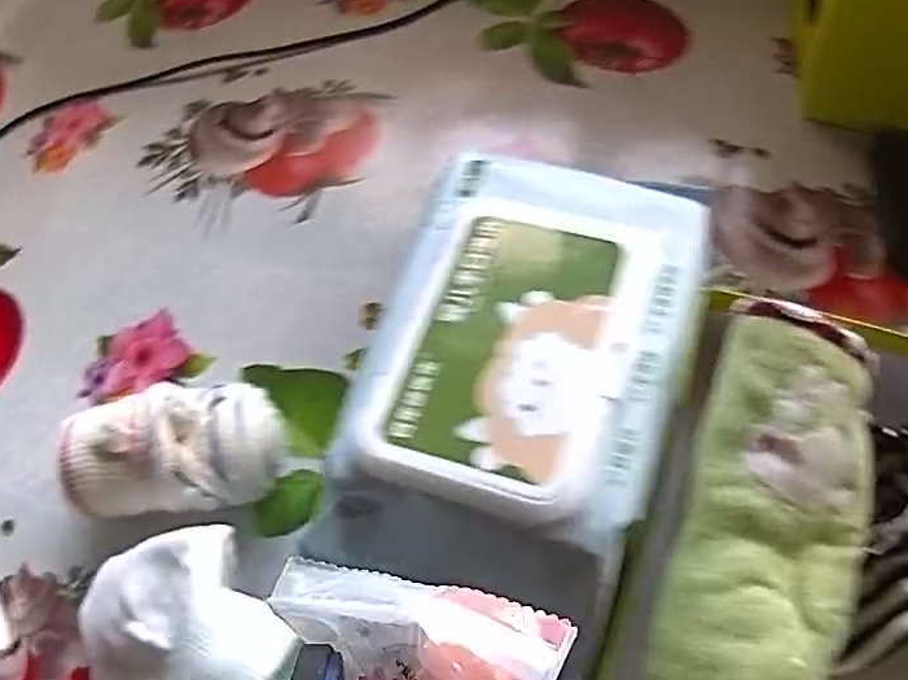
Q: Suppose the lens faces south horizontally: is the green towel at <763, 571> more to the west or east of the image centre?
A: West
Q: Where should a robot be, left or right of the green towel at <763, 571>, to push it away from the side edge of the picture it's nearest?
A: Right
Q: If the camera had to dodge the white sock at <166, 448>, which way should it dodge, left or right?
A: Right
